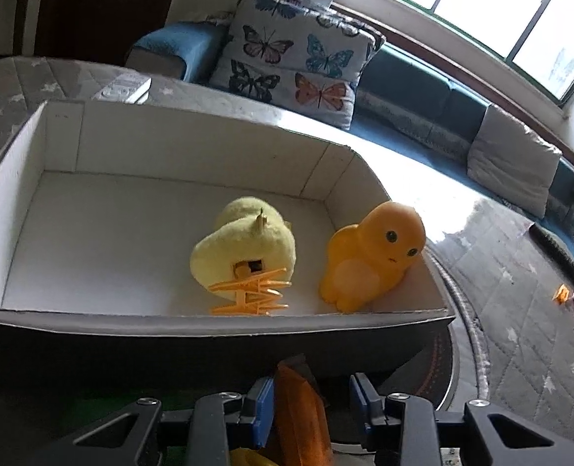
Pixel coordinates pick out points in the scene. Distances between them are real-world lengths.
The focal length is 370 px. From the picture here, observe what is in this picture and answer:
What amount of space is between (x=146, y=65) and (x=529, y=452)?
1.27 meters

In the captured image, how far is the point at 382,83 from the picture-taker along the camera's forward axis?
5.596 ft

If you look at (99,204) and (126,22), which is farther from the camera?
(126,22)

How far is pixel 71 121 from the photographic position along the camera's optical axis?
0.24 m

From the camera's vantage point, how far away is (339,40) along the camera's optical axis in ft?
4.65

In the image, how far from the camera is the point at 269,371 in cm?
18.9

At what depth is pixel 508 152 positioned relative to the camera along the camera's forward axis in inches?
68.11

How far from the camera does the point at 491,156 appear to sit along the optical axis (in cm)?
176.0

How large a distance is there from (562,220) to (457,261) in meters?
2.21

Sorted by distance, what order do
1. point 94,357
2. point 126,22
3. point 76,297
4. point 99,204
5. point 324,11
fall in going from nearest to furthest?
point 94,357, point 76,297, point 99,204, point 324,11, point 126,22

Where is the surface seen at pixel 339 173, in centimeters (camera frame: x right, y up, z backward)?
(4.9, 5.7, -34.9)

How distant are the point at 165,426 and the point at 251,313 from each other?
123 millimetres

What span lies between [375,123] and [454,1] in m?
1.41

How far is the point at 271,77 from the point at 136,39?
1051 mm

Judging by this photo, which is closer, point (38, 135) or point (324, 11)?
point (38, 135)

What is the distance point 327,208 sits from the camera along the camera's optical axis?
1.195ft

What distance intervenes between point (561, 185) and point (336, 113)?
159.7 centimetres

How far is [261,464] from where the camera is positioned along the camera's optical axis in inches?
5.36

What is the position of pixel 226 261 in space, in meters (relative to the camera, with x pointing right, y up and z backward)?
(-0.035, -0.017, -0.214)

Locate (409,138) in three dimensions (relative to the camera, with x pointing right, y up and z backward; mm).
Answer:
(617, 504, -1781)

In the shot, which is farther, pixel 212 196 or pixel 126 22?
pixel 126 22

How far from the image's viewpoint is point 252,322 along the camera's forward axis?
0.16 meters

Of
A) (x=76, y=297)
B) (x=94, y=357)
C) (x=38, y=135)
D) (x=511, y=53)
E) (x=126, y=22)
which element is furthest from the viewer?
(x=511, y=53)
